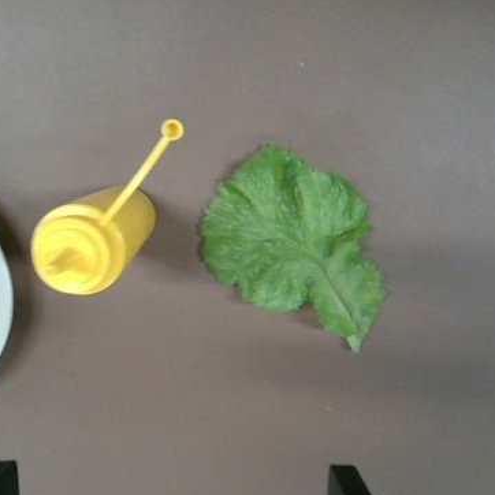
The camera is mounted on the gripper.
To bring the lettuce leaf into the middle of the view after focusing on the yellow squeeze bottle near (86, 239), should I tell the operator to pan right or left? right
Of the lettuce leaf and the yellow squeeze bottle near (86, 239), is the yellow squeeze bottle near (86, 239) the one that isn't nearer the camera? no
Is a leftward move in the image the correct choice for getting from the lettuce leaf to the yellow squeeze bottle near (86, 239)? yes
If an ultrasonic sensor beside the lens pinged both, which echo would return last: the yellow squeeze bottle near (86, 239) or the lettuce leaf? the lettuce leaf
